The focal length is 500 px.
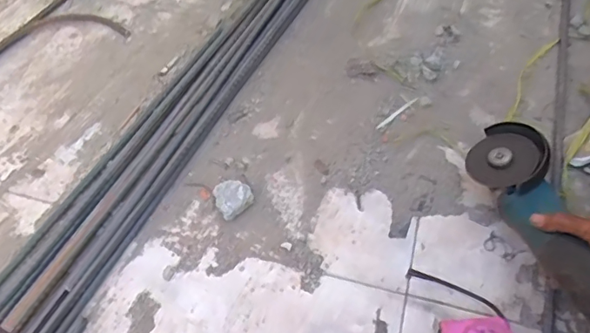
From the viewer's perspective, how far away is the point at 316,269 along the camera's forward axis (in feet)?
2.091

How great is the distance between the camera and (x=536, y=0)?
0.945 metres

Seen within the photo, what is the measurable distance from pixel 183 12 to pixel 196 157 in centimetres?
32.4

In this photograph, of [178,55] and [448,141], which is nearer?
[448,141]

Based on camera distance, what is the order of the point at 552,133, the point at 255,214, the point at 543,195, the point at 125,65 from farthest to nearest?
the point at 125,65
the point at 552,133
the point at 255,214
the point at 543,195

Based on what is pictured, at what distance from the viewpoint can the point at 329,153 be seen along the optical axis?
28.82 inches

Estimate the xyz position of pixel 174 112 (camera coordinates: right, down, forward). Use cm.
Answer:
(-18.1, -8.2, 75.1)

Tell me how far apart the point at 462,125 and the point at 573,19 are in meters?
0.344

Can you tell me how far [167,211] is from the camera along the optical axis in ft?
2.230

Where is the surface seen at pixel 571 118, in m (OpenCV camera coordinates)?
(0.432, -0.074, 0.780)

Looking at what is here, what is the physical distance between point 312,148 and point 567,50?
1.634ft

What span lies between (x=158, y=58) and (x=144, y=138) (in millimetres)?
179

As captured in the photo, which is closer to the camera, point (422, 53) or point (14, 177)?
point (14, 177)

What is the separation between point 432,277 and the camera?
631mm

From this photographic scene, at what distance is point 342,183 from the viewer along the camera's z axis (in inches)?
27.83

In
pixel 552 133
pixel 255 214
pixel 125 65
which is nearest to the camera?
pixel 255 214

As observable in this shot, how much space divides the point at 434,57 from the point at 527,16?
0.231 meters

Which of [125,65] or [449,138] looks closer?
[449,138]

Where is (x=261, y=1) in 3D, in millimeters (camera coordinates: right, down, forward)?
(-60, -296, 895)

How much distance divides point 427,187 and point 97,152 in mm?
481

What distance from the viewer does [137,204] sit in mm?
678

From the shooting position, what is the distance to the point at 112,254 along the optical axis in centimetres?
64.5

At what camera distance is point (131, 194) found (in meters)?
0.682
